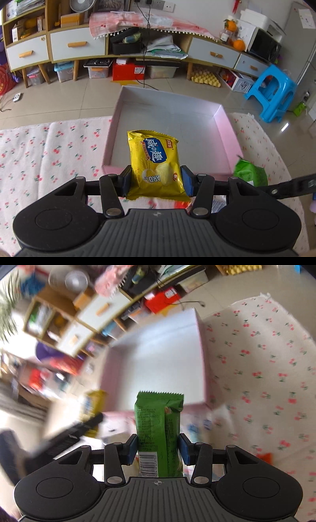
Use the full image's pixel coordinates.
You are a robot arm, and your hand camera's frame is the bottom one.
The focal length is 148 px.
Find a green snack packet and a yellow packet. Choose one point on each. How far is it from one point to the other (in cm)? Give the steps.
Green snack packet: pixel (159, 423), depth ≈ 11.7 cm
Yellow packet: pixel (97, 399), depth ≈ 23.8 cm
Gap across the image ≈ 10.8 cm
Depth gap = 23.8 - 11.7 = 12.1 cm
Total distance = √(gap across the image² + depth gap²) = √(10.8² + 12.1²) = 16.2 cm
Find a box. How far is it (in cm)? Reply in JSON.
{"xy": [158, 360], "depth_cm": 30.3}
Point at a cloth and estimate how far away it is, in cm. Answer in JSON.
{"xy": [267, 364], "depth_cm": 17.4}
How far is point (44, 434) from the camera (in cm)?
189.7
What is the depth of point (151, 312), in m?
0.942
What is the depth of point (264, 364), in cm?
17.6
